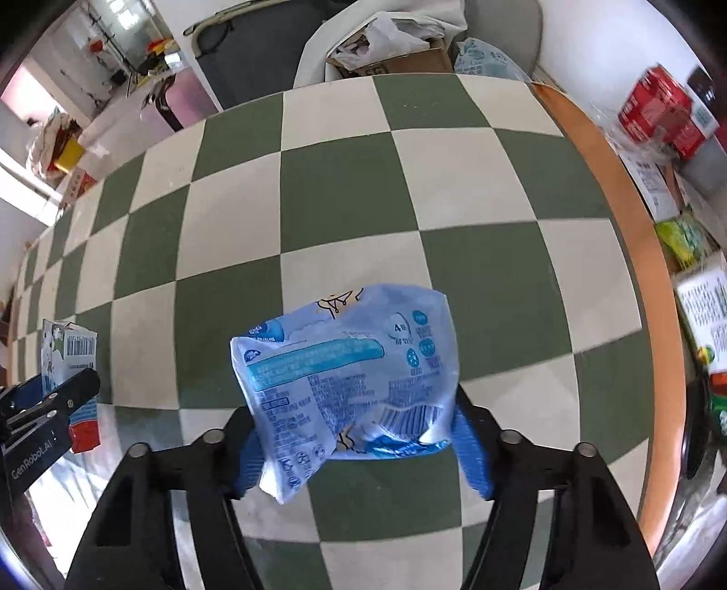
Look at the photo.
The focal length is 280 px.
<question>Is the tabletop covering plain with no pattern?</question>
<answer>No, it has a checkered pattern.</answer>
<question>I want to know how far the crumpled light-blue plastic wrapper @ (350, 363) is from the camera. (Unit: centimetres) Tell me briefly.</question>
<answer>Looks like 9.0 cm.</answer>
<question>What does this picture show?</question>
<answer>A gripper with black fingers and blue pads is around a crumpled light-blue plastic package above a green and cream checkered table, with a carton to the left and assorted items around the edges.</answer>
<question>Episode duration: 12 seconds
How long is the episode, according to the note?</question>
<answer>12 seconds</answer>
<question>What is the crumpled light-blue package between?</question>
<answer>It is between the two fingers of the gripper.</answer>
